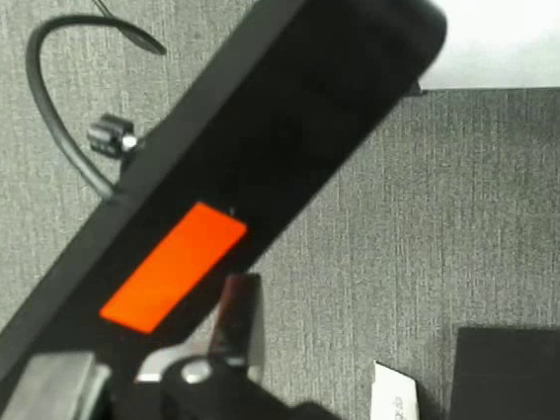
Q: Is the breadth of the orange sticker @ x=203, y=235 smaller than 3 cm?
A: Yes.
